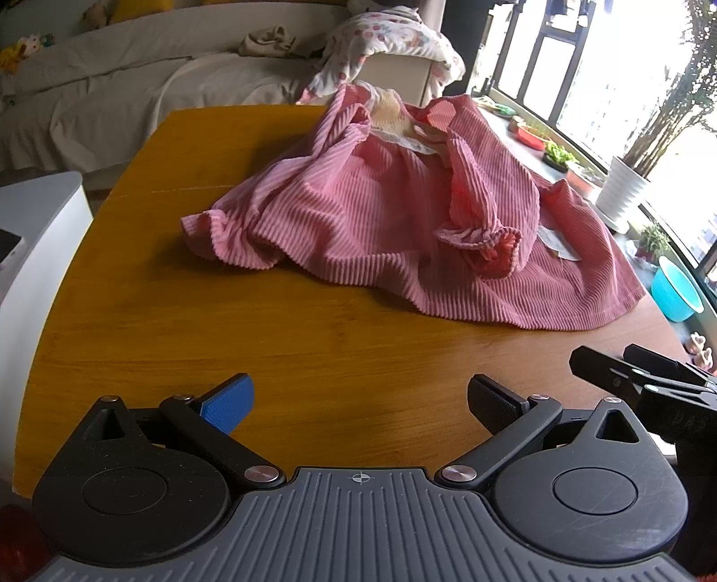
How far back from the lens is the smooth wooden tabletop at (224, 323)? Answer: 18.7 cm.
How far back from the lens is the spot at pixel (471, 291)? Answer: 22.5 cm.
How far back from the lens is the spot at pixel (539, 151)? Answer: 228.5 cm.
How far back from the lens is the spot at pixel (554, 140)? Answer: 232.0 cm.
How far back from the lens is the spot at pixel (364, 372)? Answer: 18.1 cm.
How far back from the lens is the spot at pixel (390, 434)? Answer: 15.9 cm.
